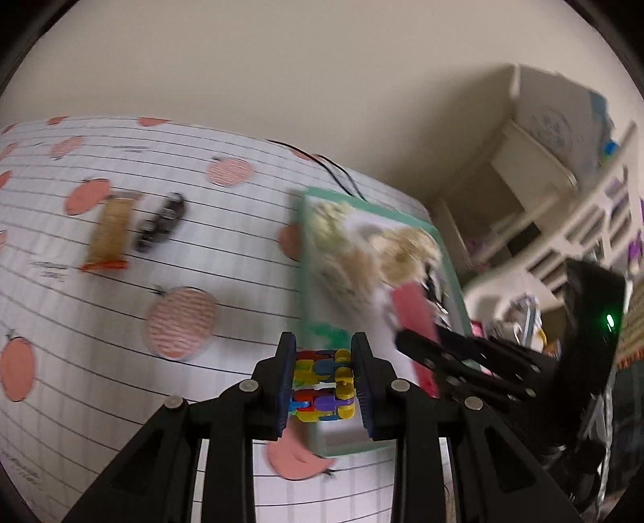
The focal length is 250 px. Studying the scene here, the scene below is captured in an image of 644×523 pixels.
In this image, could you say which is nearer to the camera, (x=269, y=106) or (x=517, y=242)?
(x=269, y=106)

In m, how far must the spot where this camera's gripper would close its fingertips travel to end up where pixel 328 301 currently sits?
0.123

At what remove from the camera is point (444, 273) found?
345mm

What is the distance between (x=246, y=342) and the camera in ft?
0.660

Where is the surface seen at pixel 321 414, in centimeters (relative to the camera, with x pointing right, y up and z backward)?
(0.0, -6.8, -10.9)

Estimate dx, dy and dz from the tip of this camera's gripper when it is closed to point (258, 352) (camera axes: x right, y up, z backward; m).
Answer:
(-0.054, -0.030, -0.070)

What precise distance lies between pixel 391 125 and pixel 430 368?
0.454 meters

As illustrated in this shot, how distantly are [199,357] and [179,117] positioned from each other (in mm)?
468

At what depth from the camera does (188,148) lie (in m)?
0.292

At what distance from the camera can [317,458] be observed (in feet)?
0.554

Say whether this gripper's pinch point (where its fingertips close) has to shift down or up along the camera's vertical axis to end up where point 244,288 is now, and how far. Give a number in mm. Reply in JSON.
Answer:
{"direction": "up", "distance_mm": 24}

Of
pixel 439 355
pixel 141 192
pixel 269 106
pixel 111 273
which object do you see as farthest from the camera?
pixel 269 106

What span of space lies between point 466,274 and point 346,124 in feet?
1.239

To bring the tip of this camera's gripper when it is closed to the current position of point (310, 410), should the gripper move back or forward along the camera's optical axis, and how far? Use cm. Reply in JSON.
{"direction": "back", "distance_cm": 2.4}

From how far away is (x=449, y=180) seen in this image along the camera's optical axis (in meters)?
0.506

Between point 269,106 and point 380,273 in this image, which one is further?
point 269,106

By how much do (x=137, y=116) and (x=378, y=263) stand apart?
54.5cm

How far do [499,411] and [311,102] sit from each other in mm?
498

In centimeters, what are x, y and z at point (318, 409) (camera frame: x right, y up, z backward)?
(-0.1, -6.3, -10.5)

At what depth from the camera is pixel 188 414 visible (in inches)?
2.50

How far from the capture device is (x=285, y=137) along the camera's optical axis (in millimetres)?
438

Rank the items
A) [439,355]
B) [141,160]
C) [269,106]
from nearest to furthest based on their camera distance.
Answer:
1. [439,355]
2. [141,160]
3. [269,106]

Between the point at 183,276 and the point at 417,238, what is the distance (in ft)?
0.871

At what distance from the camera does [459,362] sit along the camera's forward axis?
0.414 ft

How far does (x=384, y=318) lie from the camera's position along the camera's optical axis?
0.272m

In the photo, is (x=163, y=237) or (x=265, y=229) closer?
(x=163, y=237)

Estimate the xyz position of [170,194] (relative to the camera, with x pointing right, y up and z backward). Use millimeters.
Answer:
(-177, 97, -241)
